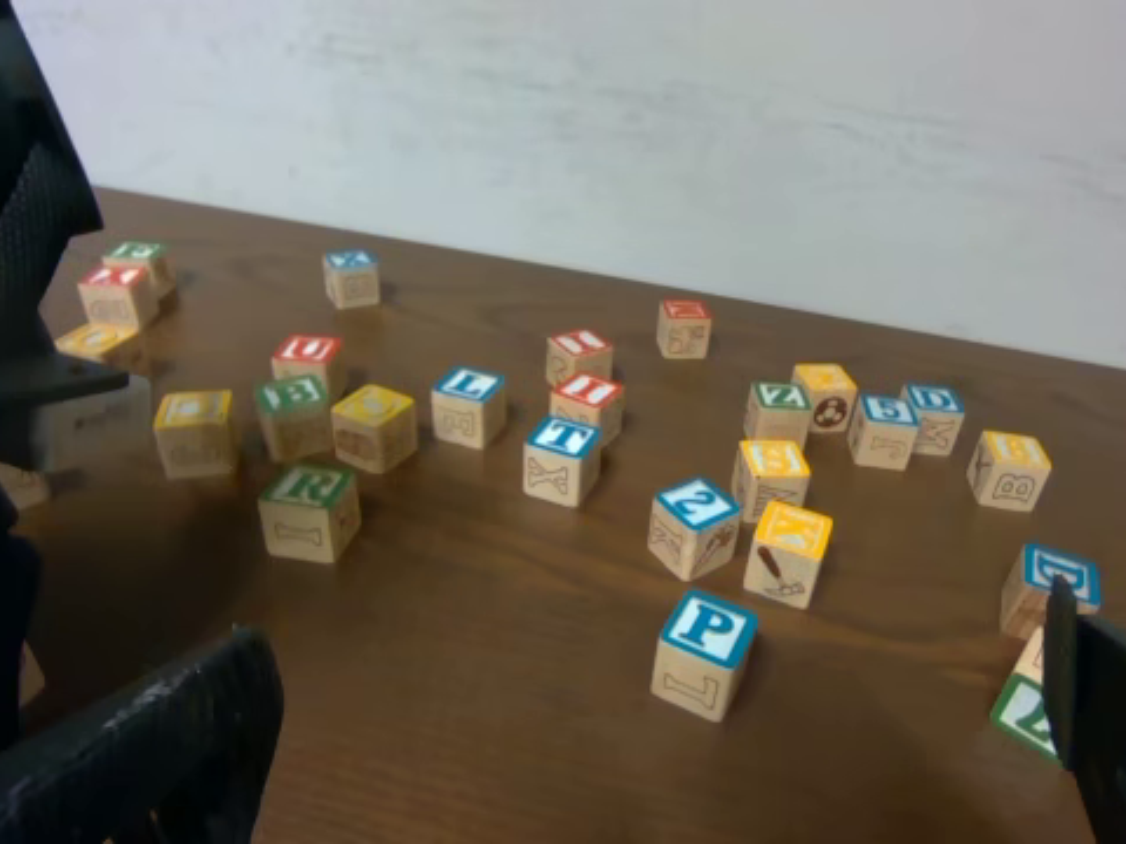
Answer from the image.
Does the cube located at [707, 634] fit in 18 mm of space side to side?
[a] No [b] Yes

a

